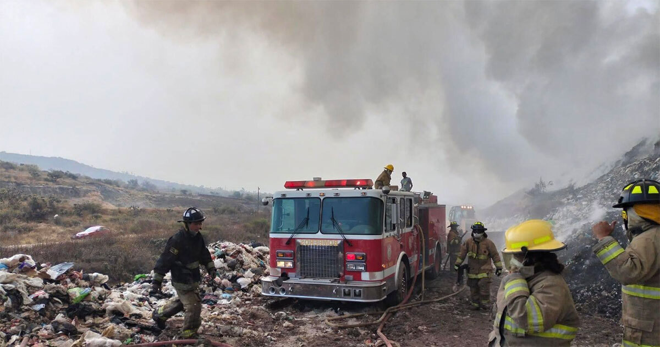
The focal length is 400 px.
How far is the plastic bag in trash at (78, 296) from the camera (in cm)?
617.6
